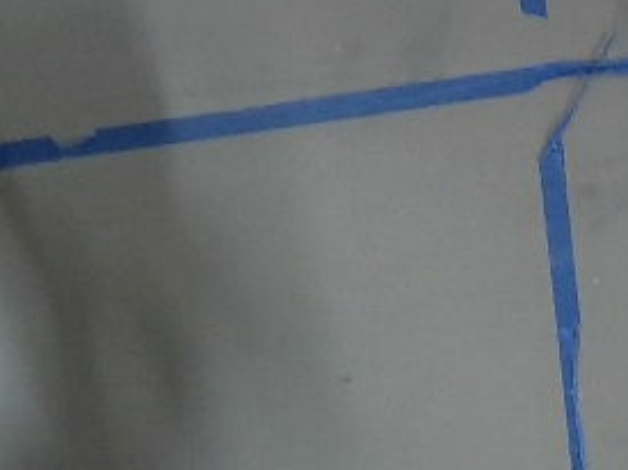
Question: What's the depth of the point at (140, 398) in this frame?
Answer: 16.8 in

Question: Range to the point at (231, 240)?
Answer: 16.4 in

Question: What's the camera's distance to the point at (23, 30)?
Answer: 16.1 in

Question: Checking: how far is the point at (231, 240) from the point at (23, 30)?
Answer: 4.3 in

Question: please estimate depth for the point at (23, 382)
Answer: 16.8 in

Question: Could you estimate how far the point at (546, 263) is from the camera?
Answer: 16.3 in

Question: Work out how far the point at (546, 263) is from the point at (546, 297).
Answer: 0.5 in

